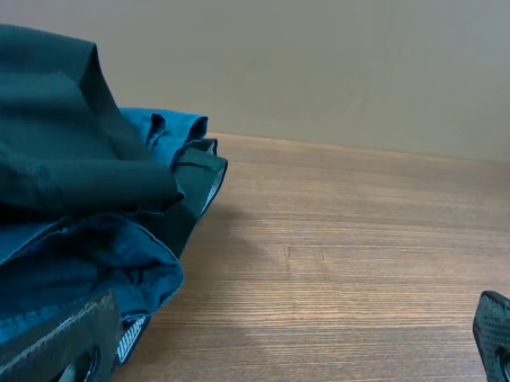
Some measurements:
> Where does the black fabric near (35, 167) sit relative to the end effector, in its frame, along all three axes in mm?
left: 120, up: 5, forward: 80
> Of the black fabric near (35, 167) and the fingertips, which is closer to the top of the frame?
the black fabric near (35, 167)
